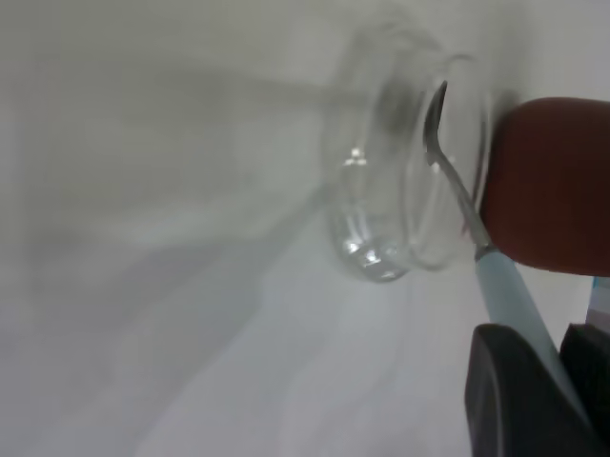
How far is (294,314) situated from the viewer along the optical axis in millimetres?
180

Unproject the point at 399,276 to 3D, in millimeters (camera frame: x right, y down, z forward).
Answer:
(36, 17, 241)

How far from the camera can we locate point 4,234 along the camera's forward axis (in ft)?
0.33

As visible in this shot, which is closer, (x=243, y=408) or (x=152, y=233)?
(x=152, y=233)

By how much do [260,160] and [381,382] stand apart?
0.431 feet

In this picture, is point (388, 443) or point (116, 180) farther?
point (388, 443)

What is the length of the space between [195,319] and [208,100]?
0.05 meters

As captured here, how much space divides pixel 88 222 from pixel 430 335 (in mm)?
206

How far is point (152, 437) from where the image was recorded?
0.453 ft

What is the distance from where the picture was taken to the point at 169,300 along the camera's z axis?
5.28 inches

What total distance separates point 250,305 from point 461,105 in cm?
15.4

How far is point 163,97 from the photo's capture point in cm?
12.3

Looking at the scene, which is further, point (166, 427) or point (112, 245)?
point (166, 427)

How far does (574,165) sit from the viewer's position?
277 millimetres

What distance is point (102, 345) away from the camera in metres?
0.12

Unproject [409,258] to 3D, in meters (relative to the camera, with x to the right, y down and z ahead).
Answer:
(0.041, 0.010, 0.246)

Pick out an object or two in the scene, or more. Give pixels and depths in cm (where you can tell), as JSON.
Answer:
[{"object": "lid", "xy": [380, 204], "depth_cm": 21.4}, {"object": "spoon", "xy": [504, 289]}, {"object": "red cup", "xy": [553, 180], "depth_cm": 28.1}]

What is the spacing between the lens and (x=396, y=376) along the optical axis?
0.852ft
